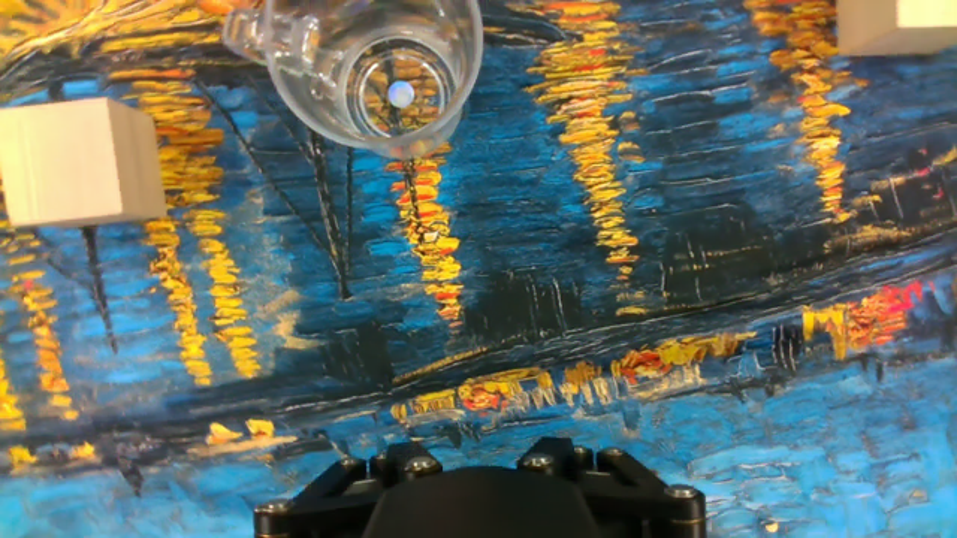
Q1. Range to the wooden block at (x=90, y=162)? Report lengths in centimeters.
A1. about 34.9 centimeters

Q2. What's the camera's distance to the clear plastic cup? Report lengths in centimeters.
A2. about 40.7 centimeters

